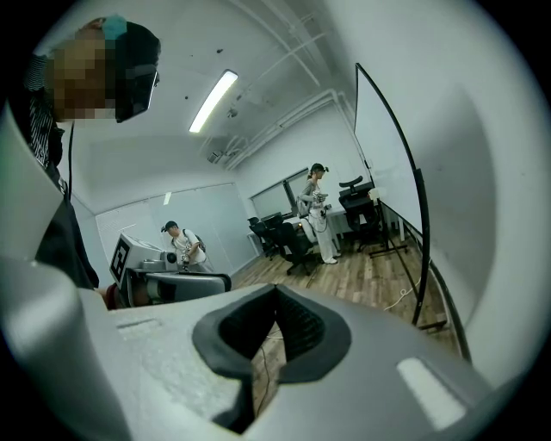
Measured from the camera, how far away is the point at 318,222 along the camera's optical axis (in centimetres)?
201.9

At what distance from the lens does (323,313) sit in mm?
63

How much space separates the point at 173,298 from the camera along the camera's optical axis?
0.116m

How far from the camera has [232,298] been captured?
0.264ft

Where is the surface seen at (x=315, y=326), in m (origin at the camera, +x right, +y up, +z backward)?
(0.022, -0.061, -0.062)

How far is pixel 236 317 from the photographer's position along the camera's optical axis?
0.067 metres

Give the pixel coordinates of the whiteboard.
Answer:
(387,139)

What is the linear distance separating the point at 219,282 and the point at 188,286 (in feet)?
0.123

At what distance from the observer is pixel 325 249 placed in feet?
6.853

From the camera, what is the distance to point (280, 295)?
0.329 ft

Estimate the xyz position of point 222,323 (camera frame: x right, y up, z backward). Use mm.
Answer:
(-29, -55, -56)

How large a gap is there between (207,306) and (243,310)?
0.076 ft

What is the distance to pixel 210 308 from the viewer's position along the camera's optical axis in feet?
0.208
